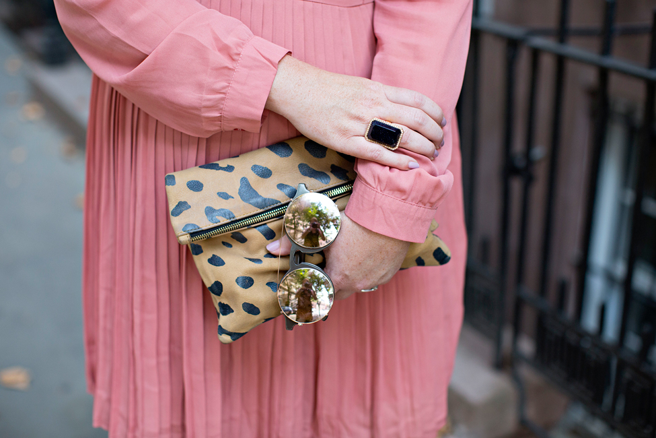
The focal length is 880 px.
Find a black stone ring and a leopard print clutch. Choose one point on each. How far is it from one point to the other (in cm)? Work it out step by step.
Black stone ring: at (384, 133), depth ≈ 80.1 cm
Leopard print clutch: at (256, 220), depth ≈ 82.2 cm
Gap across the image ≈ 14.3 cm
Depth gap = 82.2 - 80.1 = 2.1 cm
Distance = sqrt(gap across the image^2 + depth gap^2) = sqrt(14.3^2 + 2.1^2) = 14.5 cm
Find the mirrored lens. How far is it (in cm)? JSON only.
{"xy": [305, 295], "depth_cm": 81.2}
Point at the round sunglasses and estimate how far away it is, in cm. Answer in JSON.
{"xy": [307, 239], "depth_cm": 80.6}
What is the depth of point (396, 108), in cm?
80.5
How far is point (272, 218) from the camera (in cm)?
82.8
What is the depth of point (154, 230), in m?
0.88
